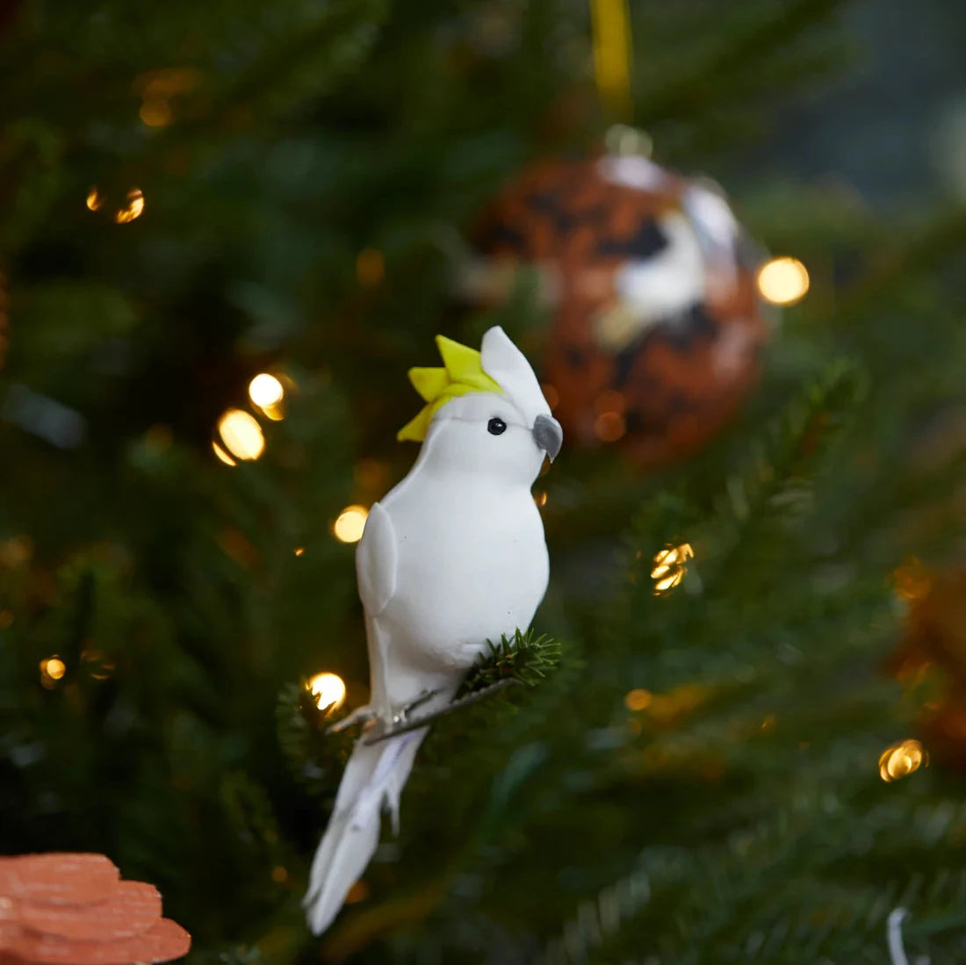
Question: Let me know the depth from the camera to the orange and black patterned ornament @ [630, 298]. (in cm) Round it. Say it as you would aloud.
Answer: thirty-eight centimetres

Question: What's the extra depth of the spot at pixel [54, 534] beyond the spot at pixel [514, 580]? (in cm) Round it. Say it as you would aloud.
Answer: twenty centimetres

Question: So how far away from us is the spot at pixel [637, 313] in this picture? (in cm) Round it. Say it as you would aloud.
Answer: thirty-eight centimetres

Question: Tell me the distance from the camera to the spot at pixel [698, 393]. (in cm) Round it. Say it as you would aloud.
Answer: forty centimetres

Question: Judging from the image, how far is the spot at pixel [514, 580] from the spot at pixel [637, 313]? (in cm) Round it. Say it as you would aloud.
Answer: fifteen centimetres

